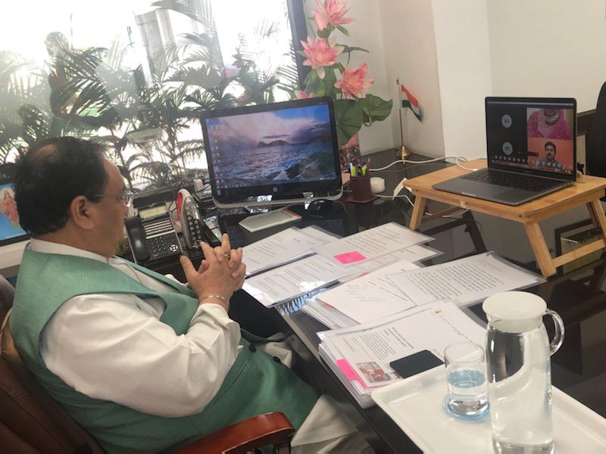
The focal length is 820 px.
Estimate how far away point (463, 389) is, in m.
1.46
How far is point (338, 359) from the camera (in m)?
1.61
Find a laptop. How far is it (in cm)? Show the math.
Pixel: (523, 151)
Edge pixels: (466, 195), (575, 103)
Span in the image = √((575 − 466)² + (195 − 103)²) = 143 px
Actual span ≈ 33.4 cm
Depth = focal length × actual span ÷ span in the image = 820 × 33.4 ÷ 143 = 191.5 cm
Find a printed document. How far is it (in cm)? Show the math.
Pixel: (399, 340)
Edge pixels: (334, 359), (475, 322)
Span in the image = √((475 − 334)² + (359 − 322)²) = 146 px
Actual span ≈ 29.2 cm
Depth = focal length × actual span ÷ span in the image = 820 × 29.2 ÷ 146 = 164.0 cm
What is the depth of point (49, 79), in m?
2.56
